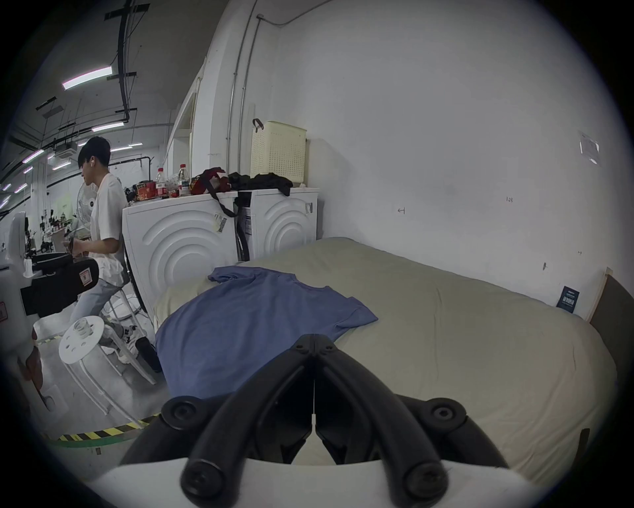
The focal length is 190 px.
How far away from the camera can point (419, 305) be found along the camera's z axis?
571 millimetres

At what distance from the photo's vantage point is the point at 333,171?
132.9 centimetres

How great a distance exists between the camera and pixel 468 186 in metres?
0.753

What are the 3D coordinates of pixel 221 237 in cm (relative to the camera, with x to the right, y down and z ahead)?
(-47.4, -8.5, 85.4)

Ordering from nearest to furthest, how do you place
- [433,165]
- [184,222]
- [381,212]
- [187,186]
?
[184,222] < [187,186] < [433,165] < [381,212]

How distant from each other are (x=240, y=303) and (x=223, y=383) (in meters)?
0.285

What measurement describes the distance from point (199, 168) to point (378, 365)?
7.375 ft

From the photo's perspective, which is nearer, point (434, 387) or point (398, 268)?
point (434, 387)

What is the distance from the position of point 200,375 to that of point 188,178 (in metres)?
0.934

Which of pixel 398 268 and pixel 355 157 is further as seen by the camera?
pixel 355 157

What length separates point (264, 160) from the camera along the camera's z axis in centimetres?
114.9

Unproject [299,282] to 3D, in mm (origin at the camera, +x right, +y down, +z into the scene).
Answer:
(-67, 106, 696)

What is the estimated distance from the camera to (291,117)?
1457mm

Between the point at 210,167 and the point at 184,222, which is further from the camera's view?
the point at 210,167

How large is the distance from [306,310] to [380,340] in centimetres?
23.0

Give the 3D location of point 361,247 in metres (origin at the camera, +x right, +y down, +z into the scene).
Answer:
(0.272, -0.040, 1.125)

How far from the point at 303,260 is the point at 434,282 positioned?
622mm

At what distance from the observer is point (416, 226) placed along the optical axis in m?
1.020

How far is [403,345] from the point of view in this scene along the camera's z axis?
41.0 cm

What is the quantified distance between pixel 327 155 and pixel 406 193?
0.682m

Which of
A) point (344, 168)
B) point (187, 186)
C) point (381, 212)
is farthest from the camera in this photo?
point (344, 168)

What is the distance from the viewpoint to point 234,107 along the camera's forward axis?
1.336 metres

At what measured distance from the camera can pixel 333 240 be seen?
1.224 meters
